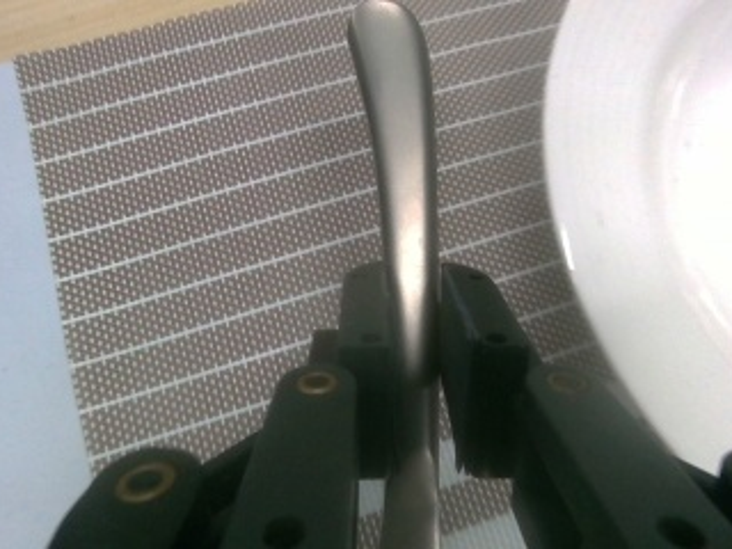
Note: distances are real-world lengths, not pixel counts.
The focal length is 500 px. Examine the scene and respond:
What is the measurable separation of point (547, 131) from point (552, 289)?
49 millimetres

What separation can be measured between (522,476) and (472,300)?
0.098 feet

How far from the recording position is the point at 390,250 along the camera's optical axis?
10.1 centimetres

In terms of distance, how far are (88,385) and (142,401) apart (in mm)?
16

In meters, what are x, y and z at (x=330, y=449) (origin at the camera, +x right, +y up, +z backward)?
(-0.004, -0.021, -0.059)

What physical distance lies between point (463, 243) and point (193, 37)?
108 millimetres

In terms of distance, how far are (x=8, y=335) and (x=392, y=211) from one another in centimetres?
11.7

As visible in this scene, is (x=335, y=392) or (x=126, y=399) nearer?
(x=335, y=392)

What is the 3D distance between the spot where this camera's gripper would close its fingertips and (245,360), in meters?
0.053

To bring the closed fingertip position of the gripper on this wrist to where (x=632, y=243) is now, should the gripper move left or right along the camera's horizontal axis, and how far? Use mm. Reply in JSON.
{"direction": "right", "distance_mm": 54}

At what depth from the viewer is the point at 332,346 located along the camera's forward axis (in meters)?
0.086

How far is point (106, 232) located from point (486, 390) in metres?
0.121

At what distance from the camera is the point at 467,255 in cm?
14.8

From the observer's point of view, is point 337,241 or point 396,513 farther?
point 337,241

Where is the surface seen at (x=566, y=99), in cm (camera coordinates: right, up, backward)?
(4.9, 4.3, -12.2)

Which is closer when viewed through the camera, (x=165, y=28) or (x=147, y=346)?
(x=147, y=346)

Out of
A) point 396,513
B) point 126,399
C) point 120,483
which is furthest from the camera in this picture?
point 126,399

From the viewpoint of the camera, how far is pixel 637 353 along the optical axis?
0.362 feet

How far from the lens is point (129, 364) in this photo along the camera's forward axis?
138mm

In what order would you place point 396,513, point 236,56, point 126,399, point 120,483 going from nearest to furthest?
point 120,483 → point 396,513 → point 126,399 → point 236,56

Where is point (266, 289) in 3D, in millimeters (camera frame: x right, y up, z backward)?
(-29, -4, -144)

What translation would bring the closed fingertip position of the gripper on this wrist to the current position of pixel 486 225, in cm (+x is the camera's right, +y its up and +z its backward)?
(2.7, 2.2, -3.6)

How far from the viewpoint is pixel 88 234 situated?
14.6 centimetres

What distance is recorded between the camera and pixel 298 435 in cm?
6.1

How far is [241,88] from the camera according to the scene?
15.6 centimetres

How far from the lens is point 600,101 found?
0.125 m

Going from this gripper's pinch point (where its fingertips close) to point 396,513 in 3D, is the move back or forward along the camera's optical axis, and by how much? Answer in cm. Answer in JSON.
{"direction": "back", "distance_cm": 2.5}
